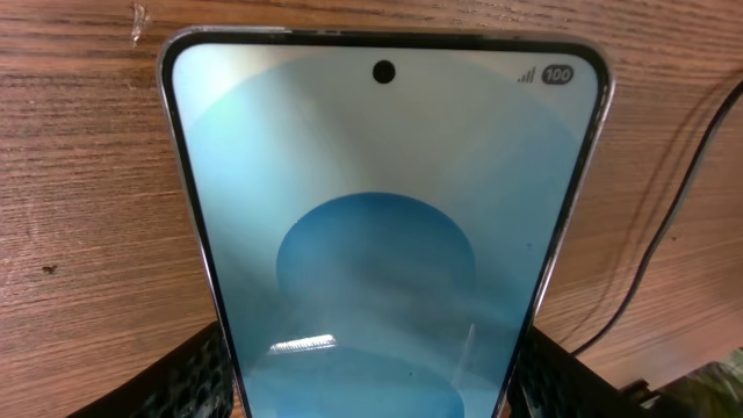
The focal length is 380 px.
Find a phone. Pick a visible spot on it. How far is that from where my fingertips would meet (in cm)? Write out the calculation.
Where the fingertips would meet: pixel (368, 343), depth ~ 9.5 cm
Phone: pixel (386, 149), depth ~ 6.1 cm
Forward = object depth - fingertip depth = 6.1 - 9.5 = -3.4 cm
Right of the fingertips ~ 0.3 cm
Down from the fingertips ~ -4.3 cm
Straight-line distance = sqrt(forward**2 + right**2 + down**2) = sqrt((-3.4)**2 + 0.3**2 + (-4.3)**2) = 5.5 cm
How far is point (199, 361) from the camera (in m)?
0.07
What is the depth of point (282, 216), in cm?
6.7
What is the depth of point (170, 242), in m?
0.11
